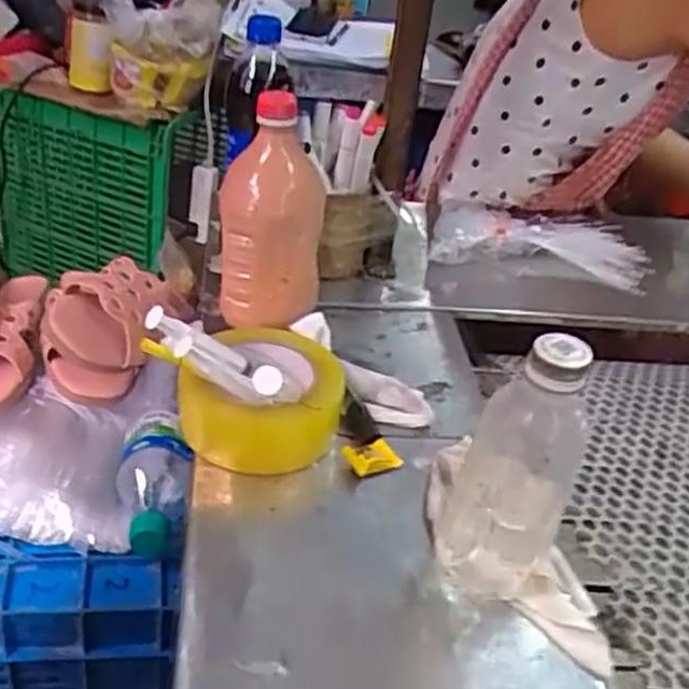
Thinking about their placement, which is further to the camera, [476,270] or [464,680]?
[476,270]

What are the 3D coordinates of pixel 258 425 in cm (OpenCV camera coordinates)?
(-6.2, 5.9, 56.8)

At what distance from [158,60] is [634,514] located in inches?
41.34

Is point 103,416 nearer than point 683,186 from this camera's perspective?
Yes

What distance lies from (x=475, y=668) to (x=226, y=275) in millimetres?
361

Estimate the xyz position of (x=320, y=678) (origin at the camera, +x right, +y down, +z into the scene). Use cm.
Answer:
(-1.4, 18.9, 44.3)

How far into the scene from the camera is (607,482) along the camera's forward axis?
665 millimetres

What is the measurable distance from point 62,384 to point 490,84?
577mm

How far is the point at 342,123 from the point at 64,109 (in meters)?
0.844

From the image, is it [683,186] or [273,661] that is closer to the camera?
[273,661]

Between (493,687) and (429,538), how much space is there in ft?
0.370

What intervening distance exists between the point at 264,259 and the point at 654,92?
505 mm

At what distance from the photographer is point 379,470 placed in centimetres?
58.9

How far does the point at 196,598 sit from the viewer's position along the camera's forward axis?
1.567ft

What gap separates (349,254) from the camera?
79.8 centimetres

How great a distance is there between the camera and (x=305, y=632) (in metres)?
0.467

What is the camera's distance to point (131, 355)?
72.5cm

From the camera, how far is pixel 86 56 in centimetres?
140.7

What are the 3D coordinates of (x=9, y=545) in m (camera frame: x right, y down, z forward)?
(-0.263, 0.158, 0.598)

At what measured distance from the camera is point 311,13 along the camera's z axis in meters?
1.592

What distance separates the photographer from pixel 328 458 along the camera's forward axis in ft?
1.944

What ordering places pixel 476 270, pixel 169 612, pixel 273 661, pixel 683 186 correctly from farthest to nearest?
pixel 683 186, pixel 476 270, pixel 169 612, pixel 273 661

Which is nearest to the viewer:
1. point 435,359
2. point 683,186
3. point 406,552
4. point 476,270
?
point 406,552
